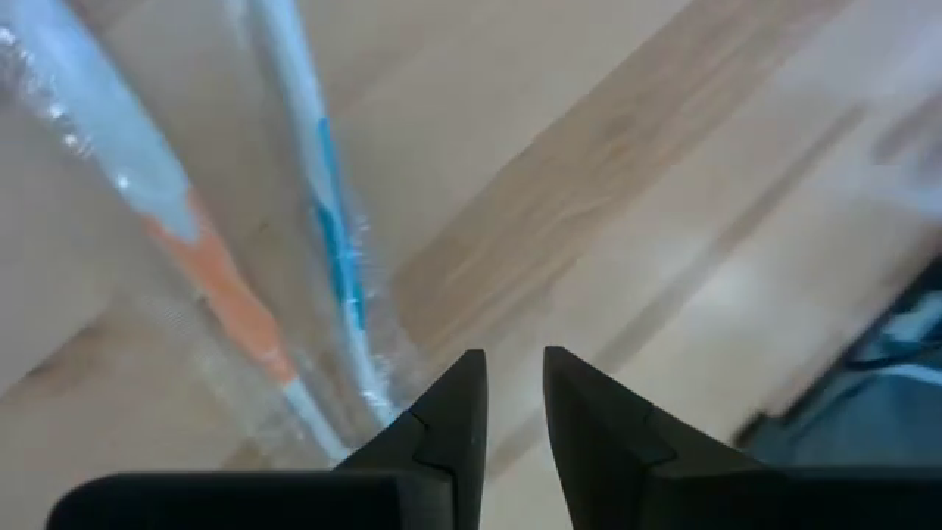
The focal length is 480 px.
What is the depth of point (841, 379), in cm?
28.5
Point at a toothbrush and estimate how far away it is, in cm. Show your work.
Pixel: (142, 168)
Opposite edges: (159, 242), (205, 210)
Apparent size = √((205 − 159)² + (242 − 210)²) = 56 px
Physical size ≈ 1.3 cm
Depth = focal length × physical size / apparent size = 480 × 1.3 / 56 = 11.1 cm
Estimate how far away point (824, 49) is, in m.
0.19
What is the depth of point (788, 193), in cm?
21.4
